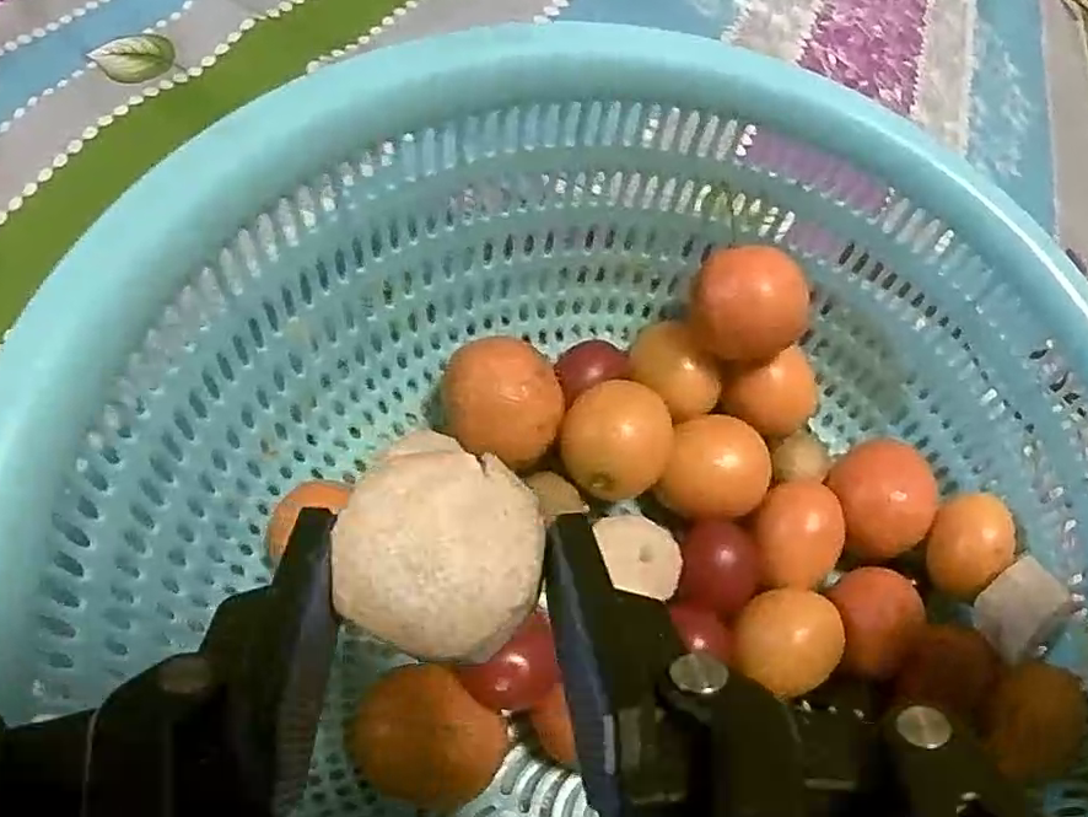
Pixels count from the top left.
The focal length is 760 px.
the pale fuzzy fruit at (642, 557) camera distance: 21.6 cm.
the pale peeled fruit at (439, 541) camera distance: 10.3 cm.
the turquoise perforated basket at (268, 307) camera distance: 19.4 cm.
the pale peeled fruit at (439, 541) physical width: 3.0 cm.
